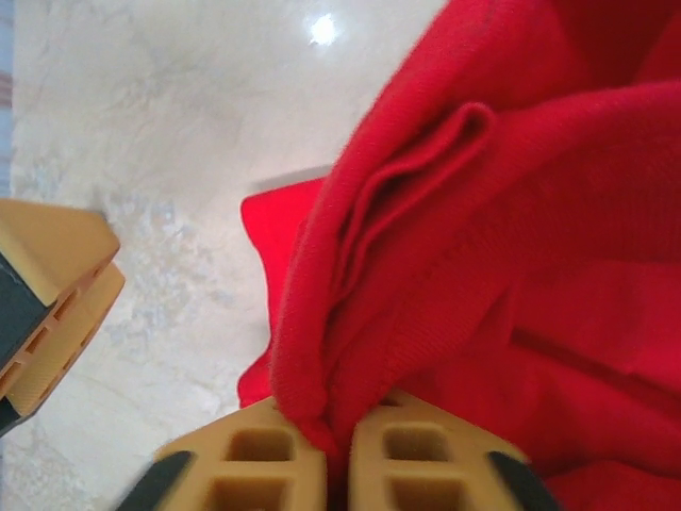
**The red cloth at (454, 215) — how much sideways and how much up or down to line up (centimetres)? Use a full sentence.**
The planar move that aligns the end effector with the red cloth at (454, 215) is 2.0 cm to the right and 4.5 cm up.

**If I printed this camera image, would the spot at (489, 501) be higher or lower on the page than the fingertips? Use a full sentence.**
The spot at (489, 501) is lower in the camera image.

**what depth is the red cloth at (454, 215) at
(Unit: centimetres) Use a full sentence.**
The depth of the red cloth at (454, 215) is 7.3 cm.

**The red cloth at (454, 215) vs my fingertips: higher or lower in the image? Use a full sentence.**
In the image, the red cloth at (454, 215) appears higher than the fingertips.

